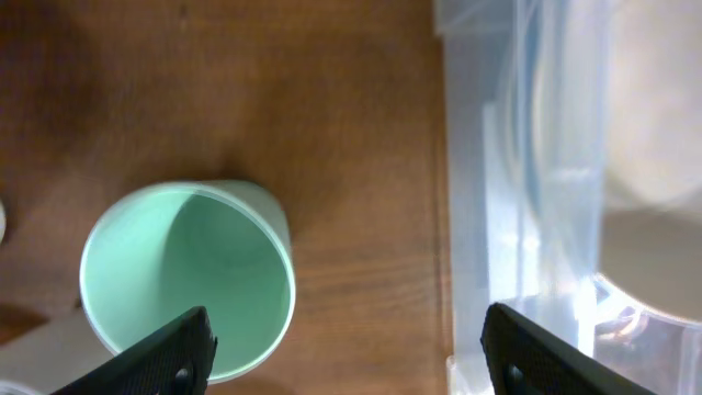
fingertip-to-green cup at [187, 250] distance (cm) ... 13.9
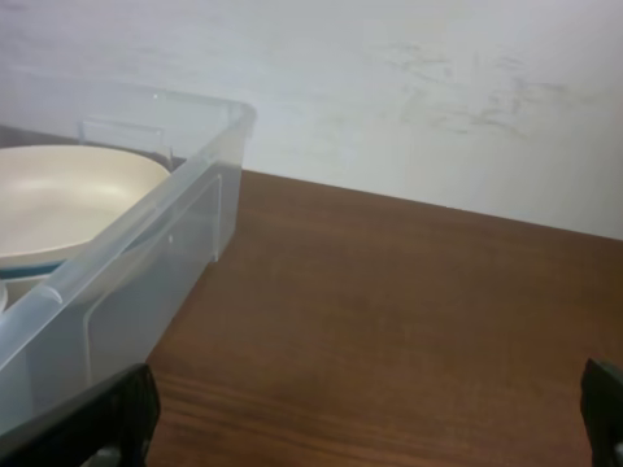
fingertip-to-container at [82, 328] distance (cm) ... 17.1
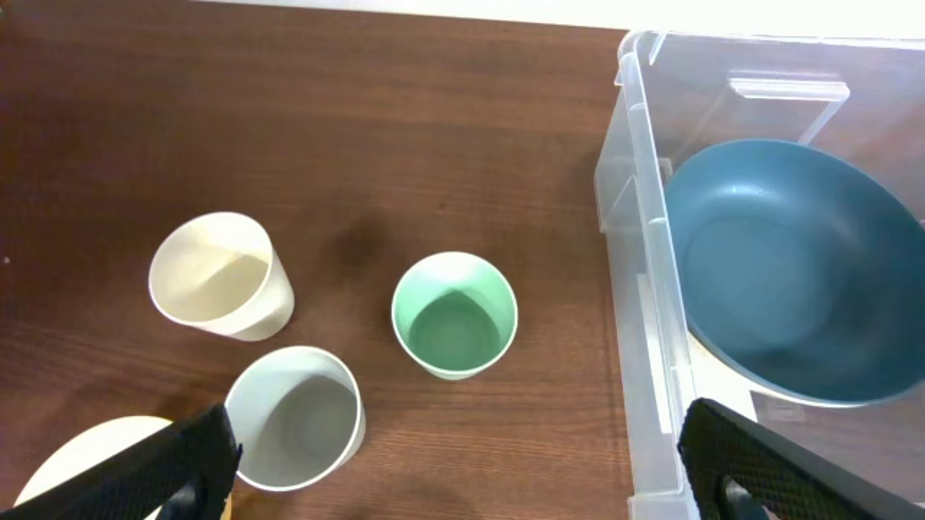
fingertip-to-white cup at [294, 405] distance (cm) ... 28.2
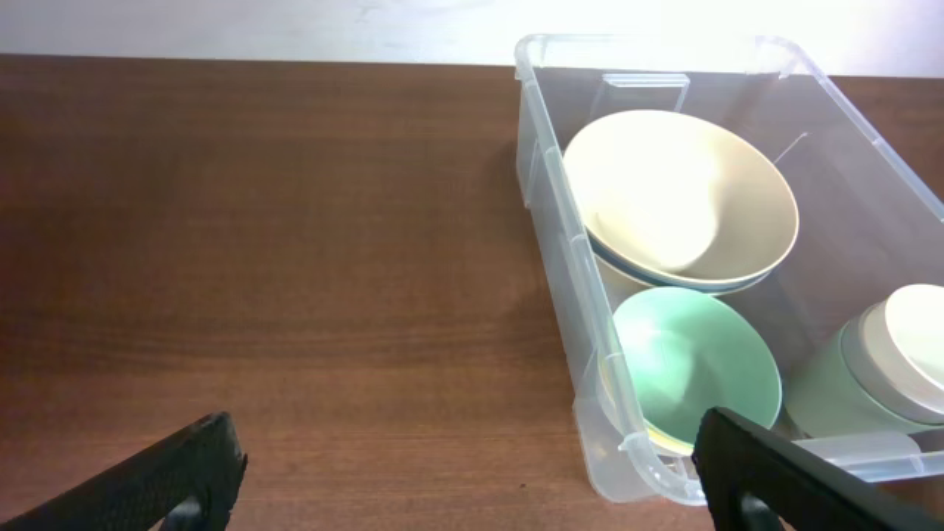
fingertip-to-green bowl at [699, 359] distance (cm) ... 33.1
